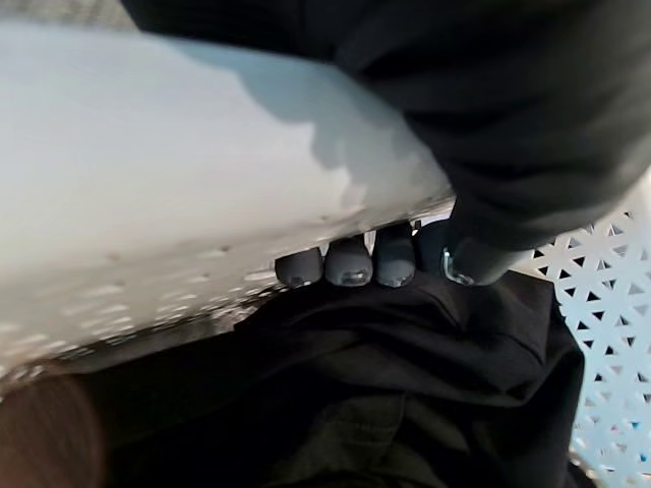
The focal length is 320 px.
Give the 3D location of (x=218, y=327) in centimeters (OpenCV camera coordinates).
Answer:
(-6.2, 3.5, 17.2)

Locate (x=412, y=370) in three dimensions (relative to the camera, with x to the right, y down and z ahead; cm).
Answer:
(3.9, 5.2, 15.4)

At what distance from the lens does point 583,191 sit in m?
0.063

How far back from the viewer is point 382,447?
0.140m

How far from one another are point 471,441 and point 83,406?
184 millimetres

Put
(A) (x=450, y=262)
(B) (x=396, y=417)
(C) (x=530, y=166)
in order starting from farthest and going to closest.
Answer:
(B) (x=396, y=417), (A) (x=450, y=262), (C) (x=530, y=166)

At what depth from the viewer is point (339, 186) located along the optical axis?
0.066 meters

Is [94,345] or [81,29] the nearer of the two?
[81,29]

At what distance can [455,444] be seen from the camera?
156 mm

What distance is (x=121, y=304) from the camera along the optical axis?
0.269 ft

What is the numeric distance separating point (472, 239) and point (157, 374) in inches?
5.99

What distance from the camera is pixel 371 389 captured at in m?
0.150

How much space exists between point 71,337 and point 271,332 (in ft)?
0.272

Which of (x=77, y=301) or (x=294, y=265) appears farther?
(x=294, y=265)

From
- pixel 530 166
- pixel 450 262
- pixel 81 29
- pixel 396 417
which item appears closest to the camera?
pixel 81 29

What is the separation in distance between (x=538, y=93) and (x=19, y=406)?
0.203 metres

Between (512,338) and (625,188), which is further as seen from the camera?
(512,338)

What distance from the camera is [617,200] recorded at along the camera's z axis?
66mm

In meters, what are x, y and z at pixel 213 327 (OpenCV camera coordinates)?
(-0.064, 0.035, 0.170)

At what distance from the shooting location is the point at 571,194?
0.210 ft

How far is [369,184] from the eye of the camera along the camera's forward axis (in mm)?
70

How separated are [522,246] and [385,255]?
0.053 meters

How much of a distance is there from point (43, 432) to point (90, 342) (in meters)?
0.054
